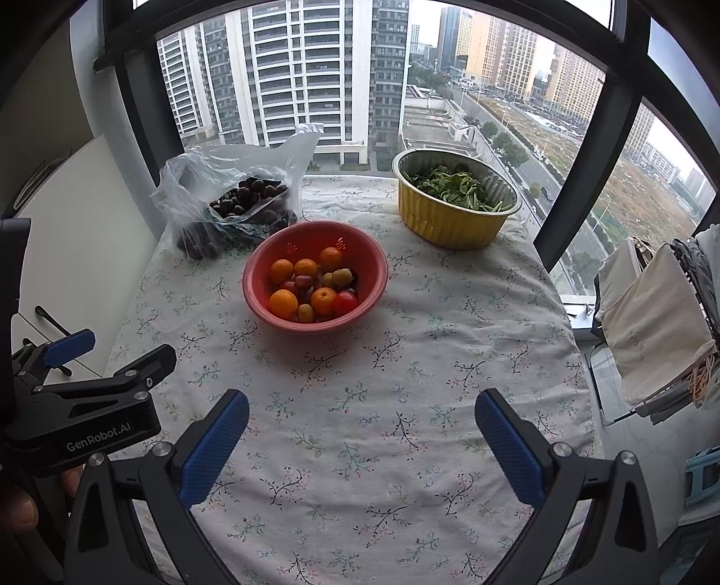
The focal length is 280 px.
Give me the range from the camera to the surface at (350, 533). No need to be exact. The surface at (350, 533) sits 24 cm from the camera.
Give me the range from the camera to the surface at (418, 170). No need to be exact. The surface at (418, 170) sits 52 cm from the camera.
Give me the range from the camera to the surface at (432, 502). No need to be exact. The surface at (432, 502) sits 25 cm from the camera.
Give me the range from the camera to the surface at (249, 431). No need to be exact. The surface at (249, 431) sits 30 cm from the camera.
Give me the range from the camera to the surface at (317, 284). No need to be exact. The surface at (317, 284) sits 40 cm from the camera.
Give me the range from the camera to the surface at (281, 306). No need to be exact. The surface at (281, 306) sits 35 cm from the camera.
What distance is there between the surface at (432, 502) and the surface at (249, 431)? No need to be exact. The Euclidean distance from the surface at (432, 502) to the surface at (249, 431) measures 23 cm.
